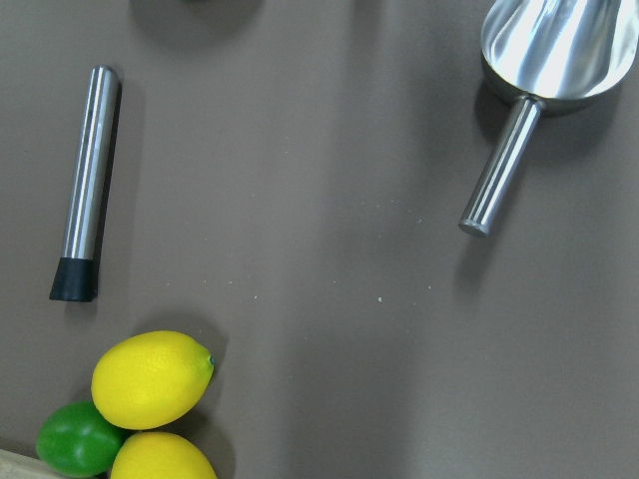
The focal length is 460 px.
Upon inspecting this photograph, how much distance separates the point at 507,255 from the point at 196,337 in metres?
0.246

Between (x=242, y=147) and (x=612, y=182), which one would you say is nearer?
(x=612, y=182)

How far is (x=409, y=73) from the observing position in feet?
1.184

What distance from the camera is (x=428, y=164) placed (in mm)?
348

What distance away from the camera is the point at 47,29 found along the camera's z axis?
1.461 ft

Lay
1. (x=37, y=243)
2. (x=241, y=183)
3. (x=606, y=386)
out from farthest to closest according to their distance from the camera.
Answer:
(x=37, y=243) > (x=241, y=183) > (x=606, y=386)

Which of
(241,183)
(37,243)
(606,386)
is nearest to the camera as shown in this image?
(606,386)

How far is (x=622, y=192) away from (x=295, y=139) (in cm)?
24.1

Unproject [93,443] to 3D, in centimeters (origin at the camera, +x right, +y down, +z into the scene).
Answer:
(-16.4, 14.8, 33.2)

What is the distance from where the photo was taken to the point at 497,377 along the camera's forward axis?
31.9 centimetres

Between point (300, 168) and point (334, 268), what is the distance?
0.086m

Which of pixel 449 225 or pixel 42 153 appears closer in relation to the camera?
pixel 449 225

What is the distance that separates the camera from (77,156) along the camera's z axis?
1.295 feet

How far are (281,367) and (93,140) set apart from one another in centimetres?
24.8

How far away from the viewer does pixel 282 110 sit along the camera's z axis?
1.247ft

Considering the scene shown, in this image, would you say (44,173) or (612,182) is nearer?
(612,182)

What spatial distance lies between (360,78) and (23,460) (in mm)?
414

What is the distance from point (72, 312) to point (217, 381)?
14.6 cm

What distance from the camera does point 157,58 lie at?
0.413 meters

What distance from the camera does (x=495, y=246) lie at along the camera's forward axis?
330mm

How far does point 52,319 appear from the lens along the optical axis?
0.402m

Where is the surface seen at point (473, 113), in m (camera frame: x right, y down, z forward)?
(0.115, -0.094, 0.346)

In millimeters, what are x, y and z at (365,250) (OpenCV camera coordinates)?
(34, 10, 350)
